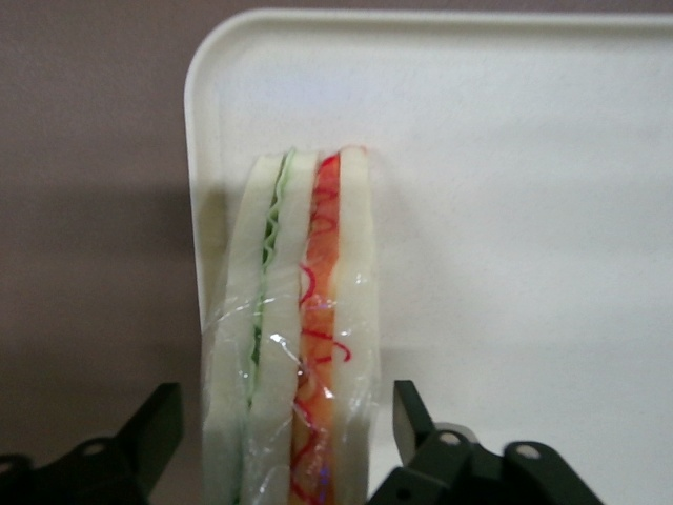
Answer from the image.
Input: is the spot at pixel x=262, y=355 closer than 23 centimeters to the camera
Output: yes
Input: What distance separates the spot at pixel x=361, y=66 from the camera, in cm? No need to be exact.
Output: around 17 centimeters
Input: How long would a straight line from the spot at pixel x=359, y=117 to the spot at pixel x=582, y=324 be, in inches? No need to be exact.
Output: around 6 inches
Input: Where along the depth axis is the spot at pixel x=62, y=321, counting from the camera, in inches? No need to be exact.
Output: around 8 inches
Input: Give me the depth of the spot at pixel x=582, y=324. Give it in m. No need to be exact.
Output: around 0.19 meters
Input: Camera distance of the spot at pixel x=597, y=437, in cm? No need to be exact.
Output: around 21 centimeters
